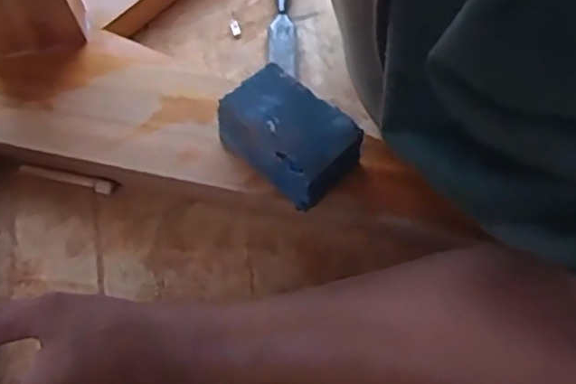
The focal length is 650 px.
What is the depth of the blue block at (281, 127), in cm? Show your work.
Edge pixels: (235, 87), (342, 178)
Actual size ≈ 9.5 cm
Size in pixels = √((342 − 235)² + (178 − 87)²) = 140 px
Distance = focal length × actual size ÷ size in pixels = 650 × 9.5 ÷ 140 = 44.1 cm
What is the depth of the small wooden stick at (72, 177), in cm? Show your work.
Edge pixels: (18, 168), (113, 189)
Actual size ≈ 7.3 cm
Size in pixels = √((113 − 18)² + (189 − 168)²) = 97 px
Distance = focal length × actual size ÷ size in pixels = 650 × 7.3 ÷ 97 = 48.9 cm
